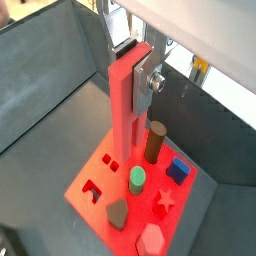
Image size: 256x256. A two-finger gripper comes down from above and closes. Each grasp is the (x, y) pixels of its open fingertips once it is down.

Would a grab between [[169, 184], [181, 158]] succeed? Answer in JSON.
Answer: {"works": true}

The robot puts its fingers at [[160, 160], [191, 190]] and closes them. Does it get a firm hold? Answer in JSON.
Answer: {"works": false, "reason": "blocked"}

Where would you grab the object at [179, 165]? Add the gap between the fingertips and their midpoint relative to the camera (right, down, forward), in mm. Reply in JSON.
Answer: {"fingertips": [[166, 162], [187, 184]], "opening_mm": 57, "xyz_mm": [120, 79, 362]}

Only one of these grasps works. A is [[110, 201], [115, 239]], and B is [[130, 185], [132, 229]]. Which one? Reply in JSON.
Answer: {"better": "A", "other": "slips"}

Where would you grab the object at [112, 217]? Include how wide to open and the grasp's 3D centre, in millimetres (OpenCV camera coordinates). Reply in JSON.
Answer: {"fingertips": [[101, 218], [132, 217]], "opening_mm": 64, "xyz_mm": [-16, 139, 318]}

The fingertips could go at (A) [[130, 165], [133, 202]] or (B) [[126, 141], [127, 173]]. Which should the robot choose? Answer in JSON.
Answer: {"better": "A", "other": "finger_hits_object"}

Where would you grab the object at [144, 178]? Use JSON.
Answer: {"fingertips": [[124, 178], [148, 187]]}

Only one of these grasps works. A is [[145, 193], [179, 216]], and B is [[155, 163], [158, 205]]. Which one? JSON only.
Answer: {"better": "A", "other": "finger_hits_object"}

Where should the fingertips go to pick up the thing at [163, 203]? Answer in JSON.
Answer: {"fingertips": [[151, 192], [171, 218]]}

